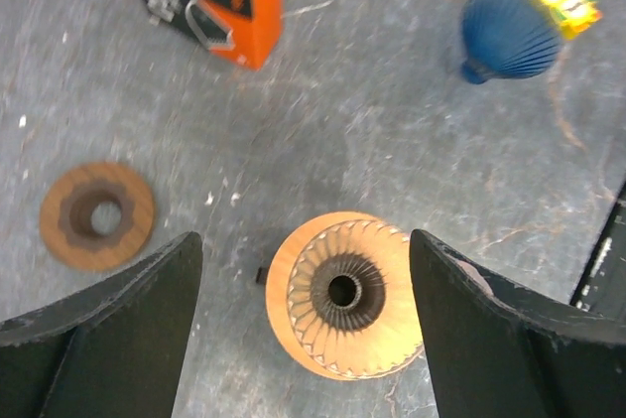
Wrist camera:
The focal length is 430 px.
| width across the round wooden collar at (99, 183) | 0.10 meters |
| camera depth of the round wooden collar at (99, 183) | 0.39 meters |
